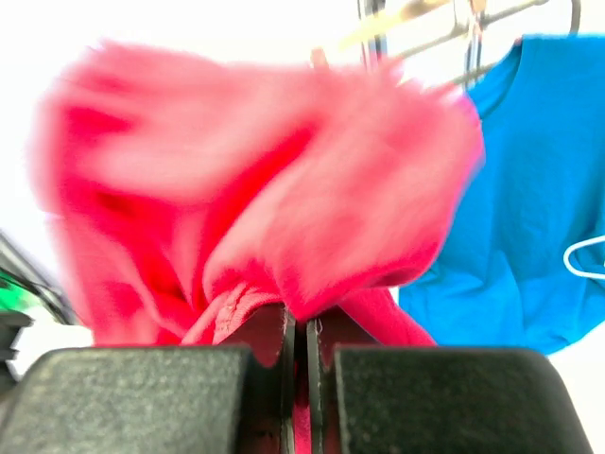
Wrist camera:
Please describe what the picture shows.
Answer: A dark two-jawed gripper holds a bunched pinkish-red cloth in front of a rack, with a blue garment hanging to the right against a bright white background.
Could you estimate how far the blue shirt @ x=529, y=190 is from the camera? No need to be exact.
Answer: about 54 centimetres
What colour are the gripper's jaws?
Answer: The gripper's jaws are dark grey to black.
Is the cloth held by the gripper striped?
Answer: No, it is plain.
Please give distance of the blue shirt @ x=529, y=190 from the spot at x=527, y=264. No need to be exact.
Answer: about 14 centimetres
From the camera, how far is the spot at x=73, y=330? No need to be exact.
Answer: about 52 centimetres
